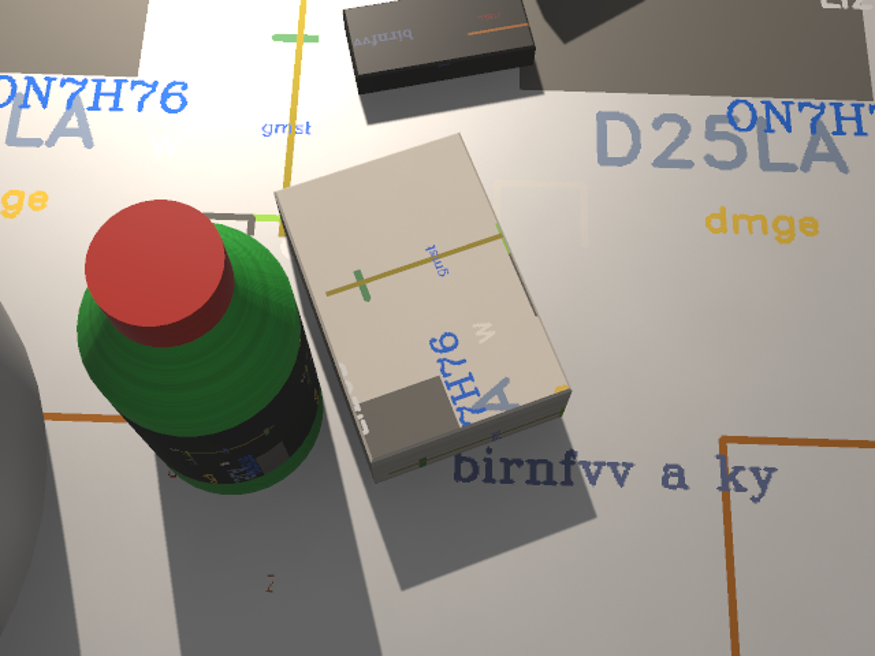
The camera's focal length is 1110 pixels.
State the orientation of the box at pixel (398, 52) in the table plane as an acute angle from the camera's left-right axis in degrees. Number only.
12
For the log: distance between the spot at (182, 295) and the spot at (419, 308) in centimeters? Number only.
10
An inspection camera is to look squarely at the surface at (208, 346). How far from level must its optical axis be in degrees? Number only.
32
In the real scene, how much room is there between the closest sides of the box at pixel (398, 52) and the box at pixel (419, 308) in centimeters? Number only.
4
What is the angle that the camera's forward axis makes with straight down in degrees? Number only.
21
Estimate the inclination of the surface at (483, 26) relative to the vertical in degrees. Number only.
90
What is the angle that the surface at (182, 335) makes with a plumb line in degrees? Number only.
1
